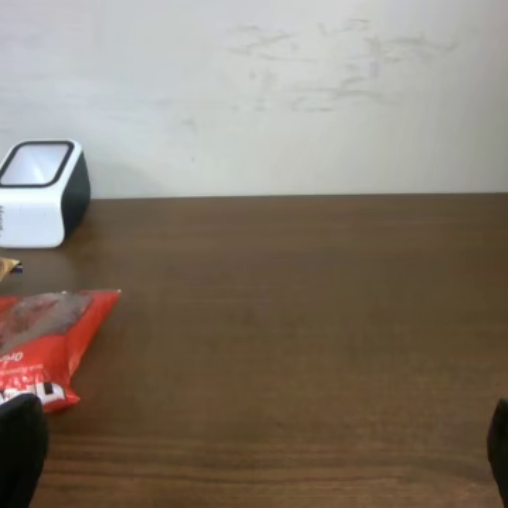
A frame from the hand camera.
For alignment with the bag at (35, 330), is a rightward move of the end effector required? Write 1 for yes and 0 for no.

0

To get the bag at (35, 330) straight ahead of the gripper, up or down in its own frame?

down

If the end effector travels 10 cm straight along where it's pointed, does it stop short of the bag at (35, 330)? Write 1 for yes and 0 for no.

1

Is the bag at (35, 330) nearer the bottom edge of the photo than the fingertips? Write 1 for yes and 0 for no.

0

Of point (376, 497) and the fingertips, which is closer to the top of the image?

the fingertips

